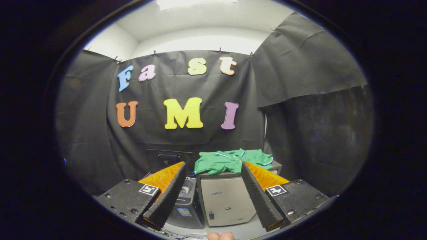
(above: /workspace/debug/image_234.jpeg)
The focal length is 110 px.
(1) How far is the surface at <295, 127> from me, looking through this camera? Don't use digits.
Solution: Sixty centimetres.
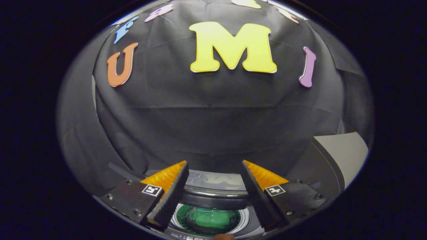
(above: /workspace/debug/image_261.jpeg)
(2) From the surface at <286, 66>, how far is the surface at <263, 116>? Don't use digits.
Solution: Twenty-two centimetres.
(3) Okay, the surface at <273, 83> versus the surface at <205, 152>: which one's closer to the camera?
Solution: The surface at <273, 83>.
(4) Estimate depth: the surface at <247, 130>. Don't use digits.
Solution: Thirty-four centimetres.
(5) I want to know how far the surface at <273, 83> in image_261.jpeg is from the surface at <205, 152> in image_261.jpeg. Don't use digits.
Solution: Thirty-six centimetres.
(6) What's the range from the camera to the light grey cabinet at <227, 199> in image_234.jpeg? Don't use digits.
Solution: Forty centimetres.
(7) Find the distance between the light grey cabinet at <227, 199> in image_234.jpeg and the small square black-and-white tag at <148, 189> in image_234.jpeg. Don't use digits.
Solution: Fifty-three centimetres.
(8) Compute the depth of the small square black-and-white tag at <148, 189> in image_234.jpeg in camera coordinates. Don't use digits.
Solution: Six centimetres.
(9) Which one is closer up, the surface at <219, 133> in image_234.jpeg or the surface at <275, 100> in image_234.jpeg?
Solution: The surface at <275, 100> in image_234.jpeg.
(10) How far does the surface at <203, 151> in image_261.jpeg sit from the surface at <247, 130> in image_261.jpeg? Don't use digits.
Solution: Seventeen centimetres.
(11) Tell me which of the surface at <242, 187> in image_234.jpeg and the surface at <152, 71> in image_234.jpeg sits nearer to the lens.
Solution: The surface at <242, 187> in image_234.jpeg.
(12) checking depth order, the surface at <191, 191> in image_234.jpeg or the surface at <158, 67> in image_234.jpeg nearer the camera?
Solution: The surface at <191, 191> in image_234.jpeg.
